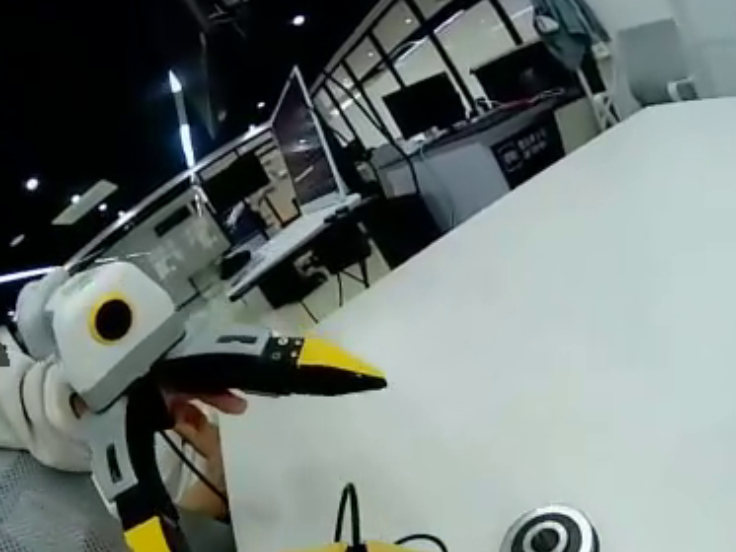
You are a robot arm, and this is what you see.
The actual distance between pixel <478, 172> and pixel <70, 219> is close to 4.94 m.
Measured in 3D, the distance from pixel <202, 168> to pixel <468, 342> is 5.85 m.
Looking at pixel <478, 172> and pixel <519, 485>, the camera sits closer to pixel <519, 485>.
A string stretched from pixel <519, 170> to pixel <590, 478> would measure 2.11 m.
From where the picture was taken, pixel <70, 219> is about 4.40 m away.
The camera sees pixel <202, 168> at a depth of 5.45 m.
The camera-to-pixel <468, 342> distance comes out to 0.35 m.
